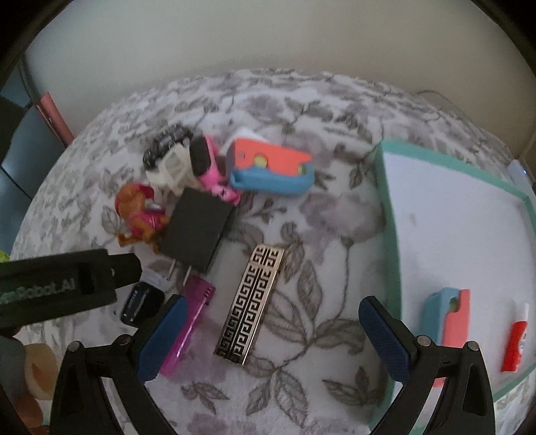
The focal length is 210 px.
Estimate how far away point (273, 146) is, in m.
0.15
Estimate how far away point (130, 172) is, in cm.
22.1
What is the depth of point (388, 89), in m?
0.26
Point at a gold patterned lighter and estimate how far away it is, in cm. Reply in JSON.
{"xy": [244, 318], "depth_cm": 11.7}
